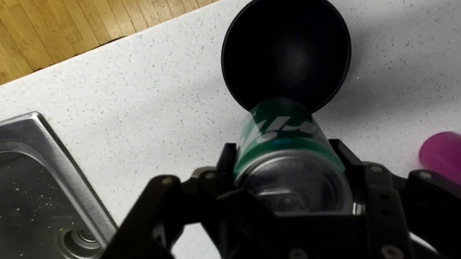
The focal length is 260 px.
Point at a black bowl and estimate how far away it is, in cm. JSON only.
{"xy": [285, 54], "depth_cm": 29.9}
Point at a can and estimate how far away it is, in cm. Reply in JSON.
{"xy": [289, 168], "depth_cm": 12.6}
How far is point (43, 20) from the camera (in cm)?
113.2
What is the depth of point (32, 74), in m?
0.322
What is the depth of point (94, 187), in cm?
38.6
